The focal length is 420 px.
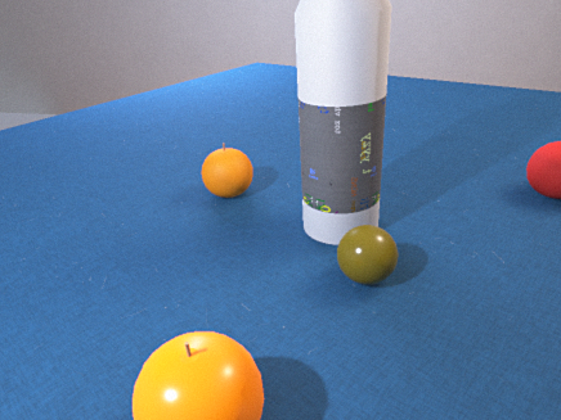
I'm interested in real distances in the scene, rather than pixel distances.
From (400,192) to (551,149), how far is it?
0.175m

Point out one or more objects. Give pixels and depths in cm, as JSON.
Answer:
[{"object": "bottle", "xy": [341, 84], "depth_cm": 38.7}, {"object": "ball", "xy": [367, 254], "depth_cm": 37.7}]

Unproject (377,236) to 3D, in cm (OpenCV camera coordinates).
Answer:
(8.8, 2.5, 38.4)

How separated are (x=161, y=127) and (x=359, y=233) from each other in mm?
642

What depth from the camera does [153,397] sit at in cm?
23.3

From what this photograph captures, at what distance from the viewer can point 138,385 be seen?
0.807ft

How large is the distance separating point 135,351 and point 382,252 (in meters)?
0.231

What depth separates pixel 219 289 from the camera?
41.6 cm

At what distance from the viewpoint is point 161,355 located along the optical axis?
25.2cm

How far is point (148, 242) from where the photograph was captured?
0.503 meters

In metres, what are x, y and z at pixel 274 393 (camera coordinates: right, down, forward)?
(-0.004, 0.136, 0.308)

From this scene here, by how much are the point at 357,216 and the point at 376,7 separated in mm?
201

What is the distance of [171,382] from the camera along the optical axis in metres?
0.234

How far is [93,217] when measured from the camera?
22.30 inches

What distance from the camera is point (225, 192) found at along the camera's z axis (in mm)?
564
